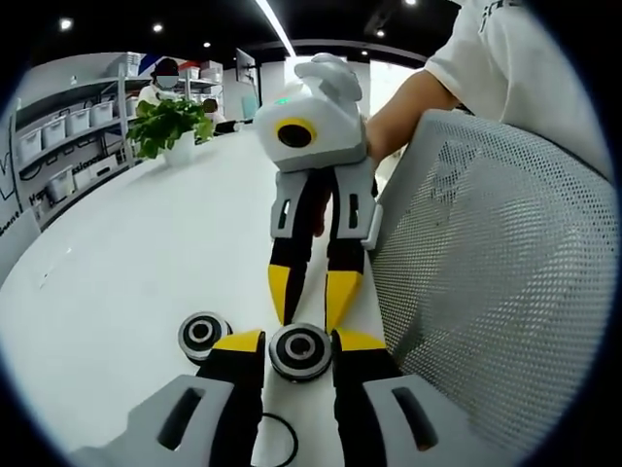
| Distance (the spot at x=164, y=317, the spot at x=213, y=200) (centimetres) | 25.5 |
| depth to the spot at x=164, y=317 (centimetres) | 14.9 |
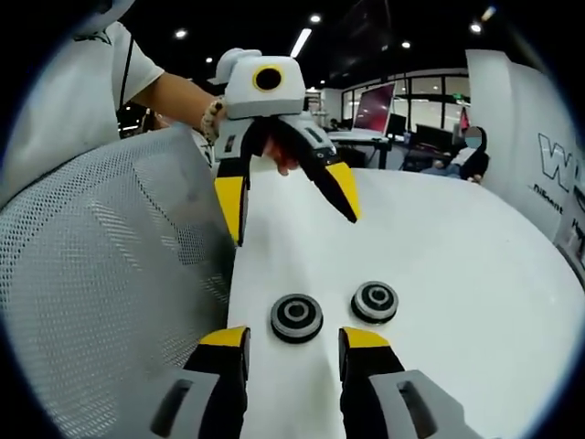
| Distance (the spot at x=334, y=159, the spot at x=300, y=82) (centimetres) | 8.2 |
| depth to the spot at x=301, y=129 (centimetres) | 15.8 |
